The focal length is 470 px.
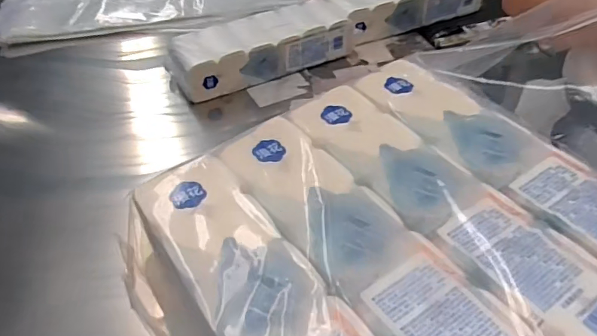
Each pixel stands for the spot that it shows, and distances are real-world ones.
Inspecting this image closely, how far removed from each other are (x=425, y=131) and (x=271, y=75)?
560mm

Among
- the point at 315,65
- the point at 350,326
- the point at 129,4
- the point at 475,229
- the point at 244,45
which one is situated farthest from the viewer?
the point at 129,4

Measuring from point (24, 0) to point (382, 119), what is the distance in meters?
1.121

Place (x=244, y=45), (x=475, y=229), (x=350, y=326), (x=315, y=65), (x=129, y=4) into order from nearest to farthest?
(x=350, y=326) < (x=475, y=229) < (x=244, y=45) < (x=315, y=65) < (x=129, y=4)

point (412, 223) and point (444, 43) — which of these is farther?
point (444, 43)

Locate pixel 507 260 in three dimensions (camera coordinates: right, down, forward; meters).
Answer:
(0.165, 0.073, 0.380)

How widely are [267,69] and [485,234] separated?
0.687 metres

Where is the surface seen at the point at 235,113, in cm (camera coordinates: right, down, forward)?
(-13.6, -11.8, 100.7)

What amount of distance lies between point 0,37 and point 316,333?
1.142 m

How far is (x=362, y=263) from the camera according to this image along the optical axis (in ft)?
1.251

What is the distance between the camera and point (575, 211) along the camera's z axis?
416 millimetres

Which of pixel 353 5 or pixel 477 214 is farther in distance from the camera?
pixel 353 5

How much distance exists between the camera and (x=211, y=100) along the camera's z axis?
3.230 ft

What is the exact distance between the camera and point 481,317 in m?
0.345

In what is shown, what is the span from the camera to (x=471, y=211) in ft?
1.370

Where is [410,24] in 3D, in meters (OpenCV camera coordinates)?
(0.261, -0.336, 1.107)

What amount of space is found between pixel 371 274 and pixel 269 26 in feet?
2.335

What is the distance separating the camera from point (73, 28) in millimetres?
1169

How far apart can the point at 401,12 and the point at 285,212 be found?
80.4 cm

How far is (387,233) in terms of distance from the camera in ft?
1.321

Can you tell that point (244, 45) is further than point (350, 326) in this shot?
Yes

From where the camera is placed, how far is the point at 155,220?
0.408 meters

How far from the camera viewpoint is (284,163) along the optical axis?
0.461m
